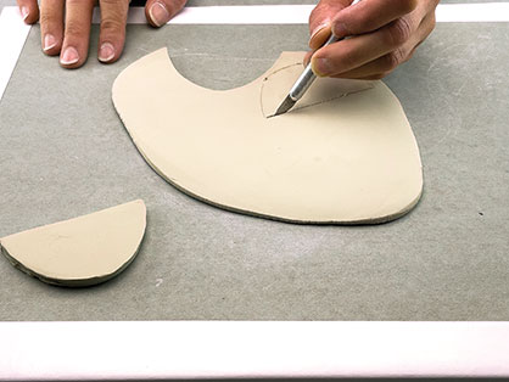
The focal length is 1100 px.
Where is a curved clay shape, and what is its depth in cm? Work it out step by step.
Pixel: (278, 151)
Edges: (115, 107), (419, 173)
Size in the image = sqrt((419 - 115)^2 + (173 - 107)^2) = 311 px
Real size: about 17.9 cm
Depth = focal length * real size / size in the image = 1100 * 17.9 / 311 = 63.3 cm
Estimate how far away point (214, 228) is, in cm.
60.0
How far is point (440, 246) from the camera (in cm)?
59.0
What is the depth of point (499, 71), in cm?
70.2
